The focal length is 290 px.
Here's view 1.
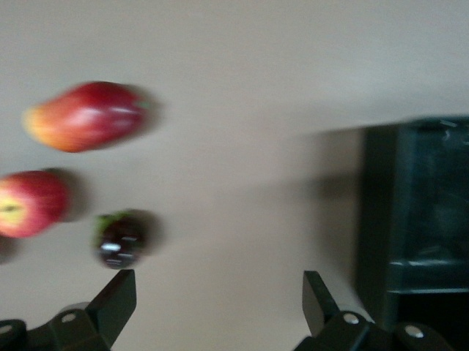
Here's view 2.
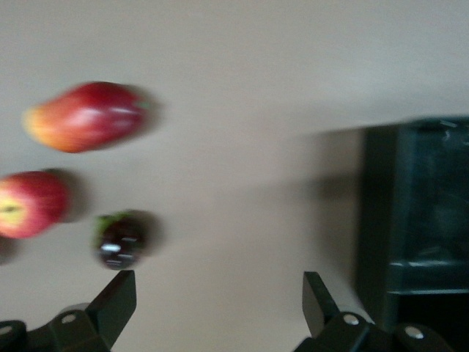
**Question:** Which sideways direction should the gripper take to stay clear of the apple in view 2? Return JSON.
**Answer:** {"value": "right"}

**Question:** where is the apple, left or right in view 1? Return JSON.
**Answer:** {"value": "left"}

